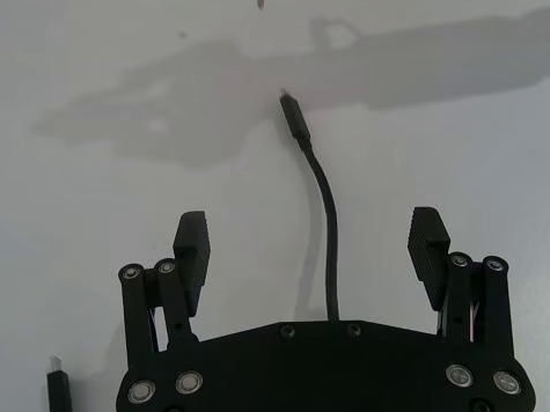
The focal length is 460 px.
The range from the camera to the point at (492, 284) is 14.0cm.
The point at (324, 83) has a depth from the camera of 28.8cm.
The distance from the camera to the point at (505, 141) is 25.5cm.
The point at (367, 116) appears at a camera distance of 27.2cm.
